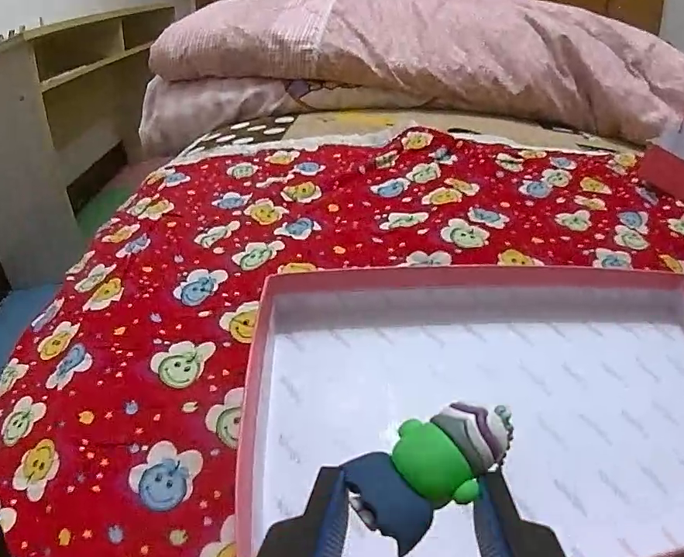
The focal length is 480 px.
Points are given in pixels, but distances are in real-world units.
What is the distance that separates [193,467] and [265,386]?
2.23 inches

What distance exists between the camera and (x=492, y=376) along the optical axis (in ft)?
0.818

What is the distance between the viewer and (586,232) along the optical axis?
37.9 centimetres

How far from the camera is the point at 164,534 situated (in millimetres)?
191

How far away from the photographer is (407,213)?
0.404m

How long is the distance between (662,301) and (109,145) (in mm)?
2118

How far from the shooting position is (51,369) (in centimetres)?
27.8

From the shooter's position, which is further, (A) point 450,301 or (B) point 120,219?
(B) point 120,219

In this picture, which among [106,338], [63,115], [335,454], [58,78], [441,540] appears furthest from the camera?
[63,115]

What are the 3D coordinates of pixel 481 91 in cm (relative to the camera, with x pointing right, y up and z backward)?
(21.4, 31.3, -71.1)

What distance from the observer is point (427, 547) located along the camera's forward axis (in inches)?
7.18

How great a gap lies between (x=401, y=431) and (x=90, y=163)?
2.013 meters

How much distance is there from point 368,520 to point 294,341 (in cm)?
17.4

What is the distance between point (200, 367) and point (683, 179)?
1.719 ft

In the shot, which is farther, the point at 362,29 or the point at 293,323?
the point at 362,29

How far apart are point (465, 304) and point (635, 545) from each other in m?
0.172

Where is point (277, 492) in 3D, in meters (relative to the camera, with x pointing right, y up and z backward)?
(-0.032, -0.098, -0.206)

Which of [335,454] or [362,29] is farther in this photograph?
[362,29]

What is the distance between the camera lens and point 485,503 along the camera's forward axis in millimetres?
98

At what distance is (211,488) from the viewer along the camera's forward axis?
0.683ft

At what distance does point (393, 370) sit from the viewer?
10.07 inches

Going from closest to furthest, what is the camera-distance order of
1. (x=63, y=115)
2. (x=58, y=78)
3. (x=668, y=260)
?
(x=668, y=260) < (x=58, y=78) < (x=63, y=115)

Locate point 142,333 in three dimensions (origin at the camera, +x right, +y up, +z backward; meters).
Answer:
(-0.132, -0.031, -0.292)
